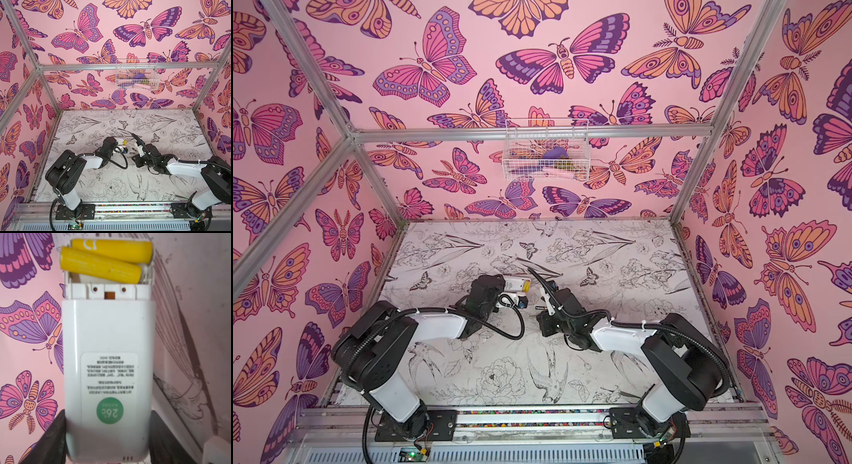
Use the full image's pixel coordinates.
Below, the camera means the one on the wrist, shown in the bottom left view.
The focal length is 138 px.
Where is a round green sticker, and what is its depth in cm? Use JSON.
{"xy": [110, 411], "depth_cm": 8.0}
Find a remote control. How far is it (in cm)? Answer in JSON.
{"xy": [105, 338], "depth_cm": 7.6}
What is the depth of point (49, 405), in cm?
46.4
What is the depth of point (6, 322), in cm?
37.7
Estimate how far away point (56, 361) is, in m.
0.451
